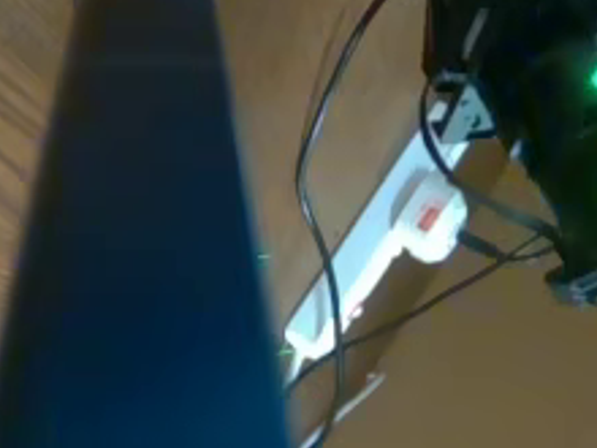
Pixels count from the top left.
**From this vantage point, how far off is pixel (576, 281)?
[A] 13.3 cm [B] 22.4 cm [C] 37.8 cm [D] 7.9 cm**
C

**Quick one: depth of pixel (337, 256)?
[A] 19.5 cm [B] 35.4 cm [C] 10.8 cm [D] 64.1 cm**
D

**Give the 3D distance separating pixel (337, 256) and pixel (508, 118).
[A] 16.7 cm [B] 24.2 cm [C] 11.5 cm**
B

